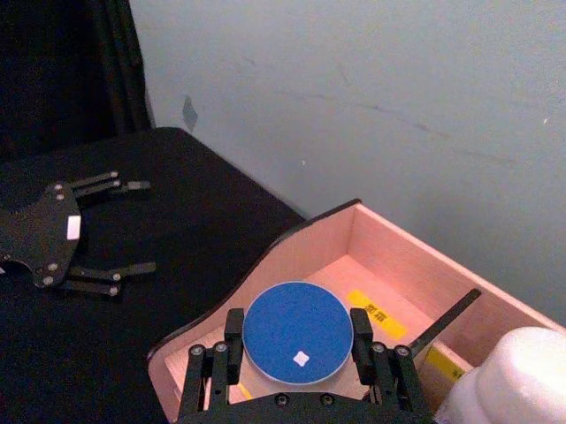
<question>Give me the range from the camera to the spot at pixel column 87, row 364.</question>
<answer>Somewhere near 31.1 cm.</answer>
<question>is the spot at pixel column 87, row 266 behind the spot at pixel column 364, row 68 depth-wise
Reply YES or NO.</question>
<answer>YES.</answer>
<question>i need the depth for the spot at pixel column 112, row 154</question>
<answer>Depth: 64.0 cm.</answer>
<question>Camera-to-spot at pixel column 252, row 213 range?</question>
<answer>It's about 50.5 cm away.</answer>
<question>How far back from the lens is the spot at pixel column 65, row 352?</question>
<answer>32.2 cm.</answer>
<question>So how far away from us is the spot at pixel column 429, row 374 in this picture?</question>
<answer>It's about 20.3 cm away.</answer>
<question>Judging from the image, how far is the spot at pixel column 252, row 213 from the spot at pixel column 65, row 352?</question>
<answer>approx 27.6 cm</answer>
